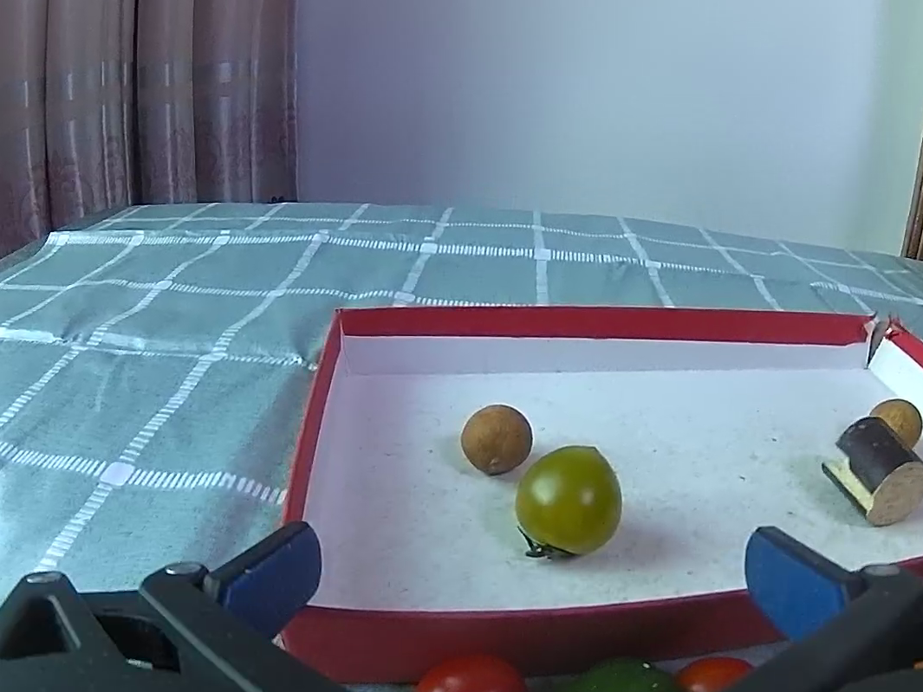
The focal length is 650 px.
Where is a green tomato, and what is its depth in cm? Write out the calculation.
Pixel: (569, 489)
Edges: (565, 447), (570, 554)
Size in the image = √((570 − 565)² + (554 − 447)²) = 107 px
Real size ≈ 3.5 cm
Depth = focal length × real size / size in the image = 650 × 3.5 / 107 = 21.3 cm
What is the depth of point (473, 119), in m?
1.157
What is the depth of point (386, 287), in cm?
42.4
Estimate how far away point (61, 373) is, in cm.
28.1
